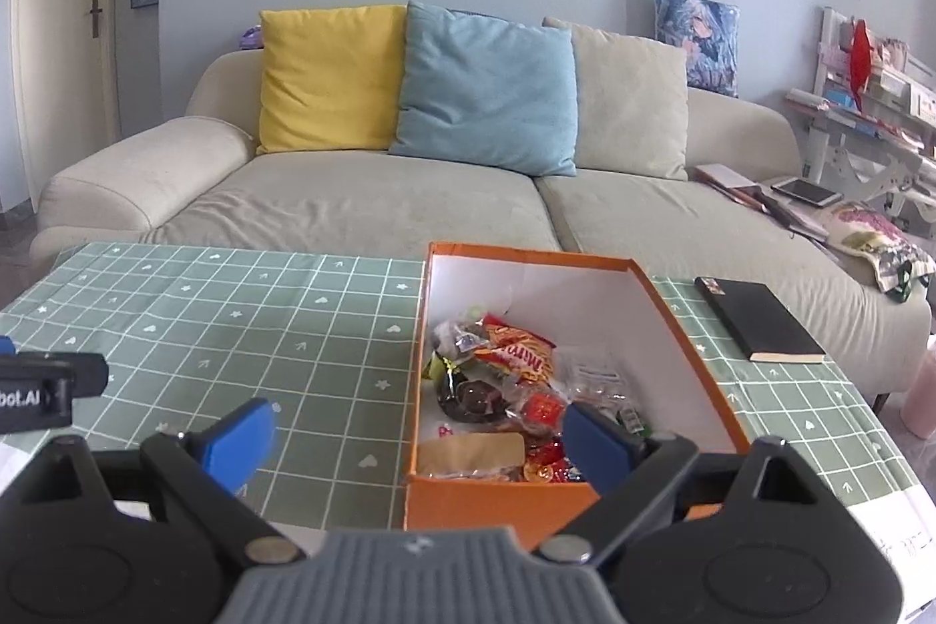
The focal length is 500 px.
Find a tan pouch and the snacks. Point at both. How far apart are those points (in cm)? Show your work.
Tan pouch: pixel (473, 452), depth ~ 36.9 cm
Snacks: pixel (514, 366), depth ~ 44.9 cm
Gap in the image plane ~ 7.1 cm
Depth gap = 44.9 - 36.9 = 8.0 cm
Total distance = sqrt(gap in the image plane**2 + depth gap**2) = sqrt(7.1**2 + 8.0**2) = 10.7 cm
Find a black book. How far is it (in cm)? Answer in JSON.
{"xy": [757, 324], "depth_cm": 58.1}
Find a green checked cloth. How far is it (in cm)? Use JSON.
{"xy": [239, 324], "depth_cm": 54.9}
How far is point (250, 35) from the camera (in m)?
1.35
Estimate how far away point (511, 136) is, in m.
1.11
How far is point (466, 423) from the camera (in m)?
0.41
